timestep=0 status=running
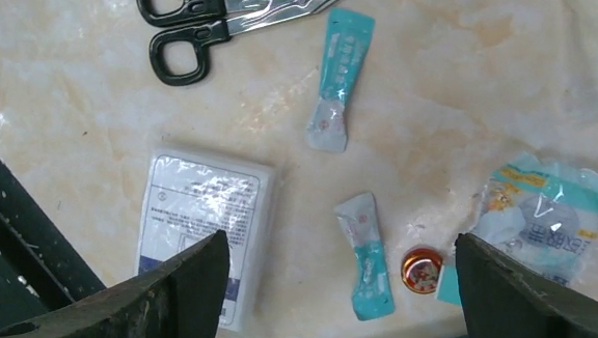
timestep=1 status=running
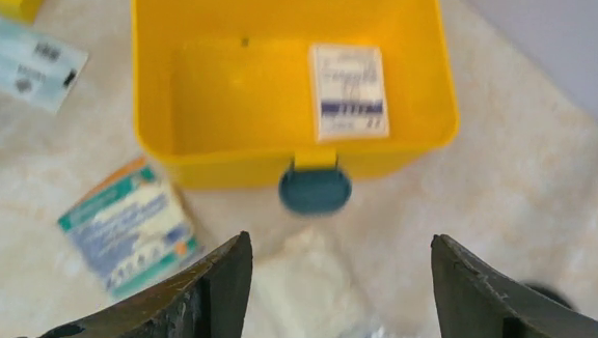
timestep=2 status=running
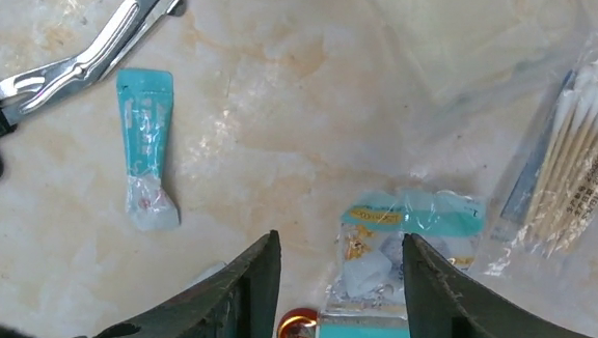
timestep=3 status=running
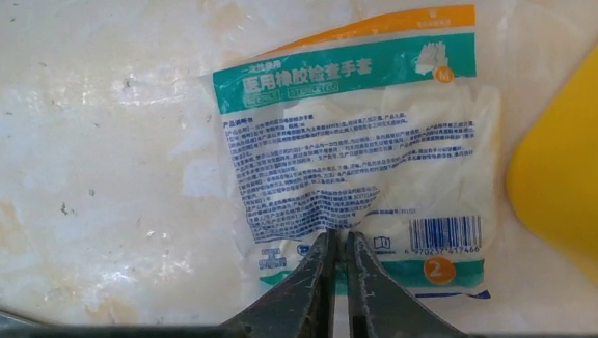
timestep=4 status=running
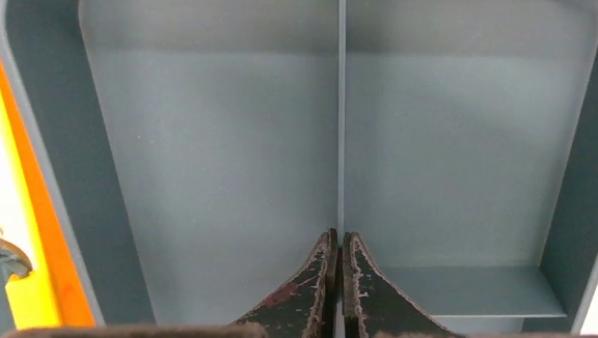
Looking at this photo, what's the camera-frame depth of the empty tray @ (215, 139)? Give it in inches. 5.6
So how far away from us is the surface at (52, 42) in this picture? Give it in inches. 4.8
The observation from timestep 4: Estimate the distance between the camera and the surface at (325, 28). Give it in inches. 4.9
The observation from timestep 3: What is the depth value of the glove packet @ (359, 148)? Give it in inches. 5.6
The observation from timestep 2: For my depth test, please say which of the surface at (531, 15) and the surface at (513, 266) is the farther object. surface at (513, 266)
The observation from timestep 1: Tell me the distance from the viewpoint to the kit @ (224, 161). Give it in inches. 11.4
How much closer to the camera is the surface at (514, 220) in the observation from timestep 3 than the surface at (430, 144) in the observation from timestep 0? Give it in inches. 3.4
